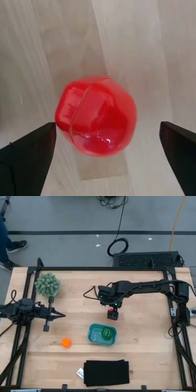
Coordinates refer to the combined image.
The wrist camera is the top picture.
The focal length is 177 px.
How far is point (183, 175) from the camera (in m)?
0.083
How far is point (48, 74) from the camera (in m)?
0.151
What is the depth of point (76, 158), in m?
0.169
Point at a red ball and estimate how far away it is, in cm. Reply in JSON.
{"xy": [96, 116], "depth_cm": 9.9}
